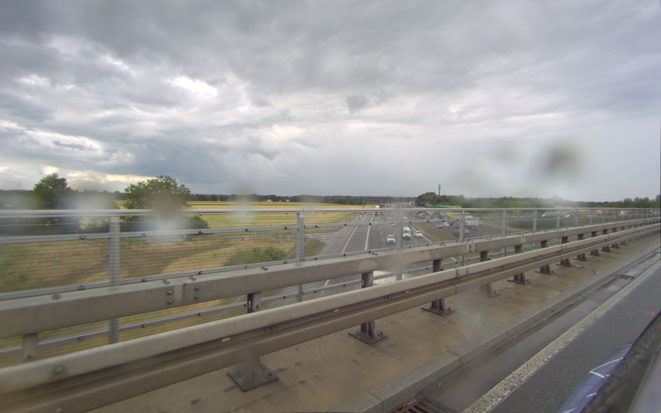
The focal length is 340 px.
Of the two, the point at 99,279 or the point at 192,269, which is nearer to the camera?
the point at 99,279

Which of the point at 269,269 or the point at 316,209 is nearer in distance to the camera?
the point at 316,209

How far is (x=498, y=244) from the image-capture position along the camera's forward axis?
529 cm

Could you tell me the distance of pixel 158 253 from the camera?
56846 millimetres

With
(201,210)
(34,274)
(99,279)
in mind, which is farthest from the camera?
(34,274)

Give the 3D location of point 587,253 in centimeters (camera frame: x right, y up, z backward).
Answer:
(662, -123, -864)

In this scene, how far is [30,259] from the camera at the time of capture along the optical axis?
156ft

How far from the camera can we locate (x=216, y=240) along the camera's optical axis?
238ft

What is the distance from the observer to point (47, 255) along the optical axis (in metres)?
49.3

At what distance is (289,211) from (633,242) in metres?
13.8

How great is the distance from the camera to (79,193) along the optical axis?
252 ft

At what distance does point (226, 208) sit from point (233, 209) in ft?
0.24

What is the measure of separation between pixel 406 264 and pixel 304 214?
146 feet

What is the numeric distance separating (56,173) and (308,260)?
207ft

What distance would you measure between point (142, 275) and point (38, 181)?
51.2 metres

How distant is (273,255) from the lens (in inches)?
1798

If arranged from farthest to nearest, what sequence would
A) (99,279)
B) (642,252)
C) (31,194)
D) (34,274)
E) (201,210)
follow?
(31,194) > (34,274) > (99,279) > (642,252) > (201,210)

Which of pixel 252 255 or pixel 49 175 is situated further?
pixel 49 175

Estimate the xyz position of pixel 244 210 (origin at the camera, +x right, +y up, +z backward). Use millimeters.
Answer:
(-877, -78, -3695)

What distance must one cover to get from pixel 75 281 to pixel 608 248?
41.6m

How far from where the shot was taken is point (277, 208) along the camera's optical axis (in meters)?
3.98

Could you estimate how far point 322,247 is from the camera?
61.4m

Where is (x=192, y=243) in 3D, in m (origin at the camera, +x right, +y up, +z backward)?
(-26.20, -7.66, -67.02)
